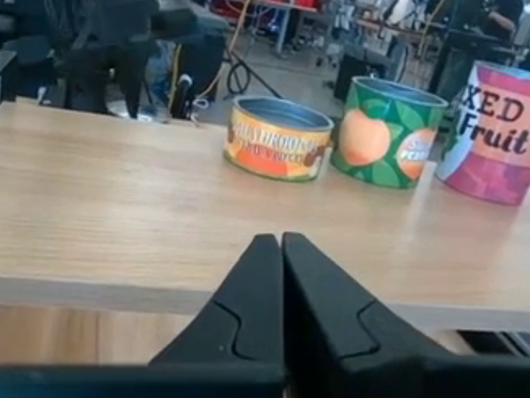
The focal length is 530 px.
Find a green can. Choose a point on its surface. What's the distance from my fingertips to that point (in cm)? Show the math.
Where the fingertips would meet: pixel (268, 261), depth ≈ 10.9 cm
Green can: pixel (393, 114), depth ≈ 35.0 cm
Ahead = object depth − fingertip depth = 35.0 − 10.9 = 24.1 cm
Right of the fingertips ≈ 10.7 cm
Down from the fingertips ≈ -5.6 cm
Total distance = √(ahead² + right² + down²) = √(24.1² + 10.7² + (-5.6)²) = 27.0 cm
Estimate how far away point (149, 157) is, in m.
0.327
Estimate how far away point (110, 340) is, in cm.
39.8
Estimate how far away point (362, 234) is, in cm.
28.5
